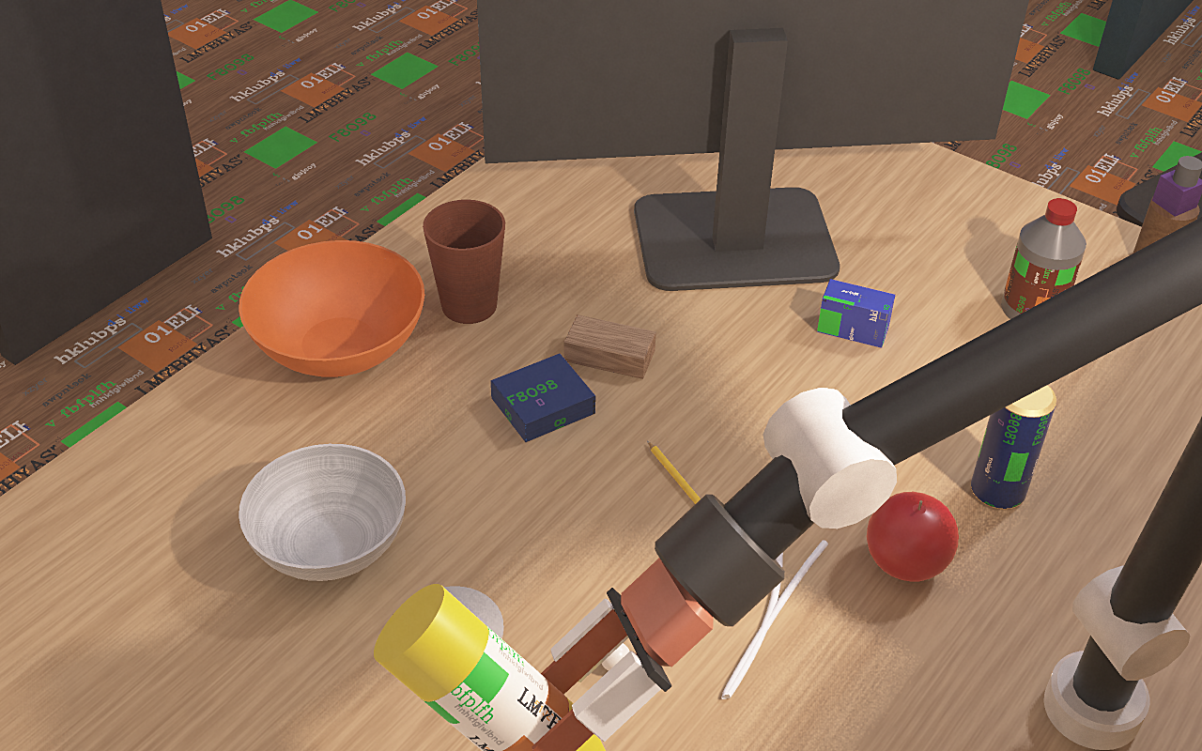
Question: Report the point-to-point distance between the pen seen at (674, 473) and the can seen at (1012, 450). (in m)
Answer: 0.32 metres

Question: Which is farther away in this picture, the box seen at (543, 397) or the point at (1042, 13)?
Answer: the point at (1042, 13)

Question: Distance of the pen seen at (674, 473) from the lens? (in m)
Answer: 1.41 metres

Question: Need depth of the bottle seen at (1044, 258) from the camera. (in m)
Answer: 1.52 metres

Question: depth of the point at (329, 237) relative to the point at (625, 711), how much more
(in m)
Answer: 1.95 metres

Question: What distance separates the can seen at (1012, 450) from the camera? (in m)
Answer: 1.34 metres

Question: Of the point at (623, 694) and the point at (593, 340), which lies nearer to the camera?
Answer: the point at (623, 694)

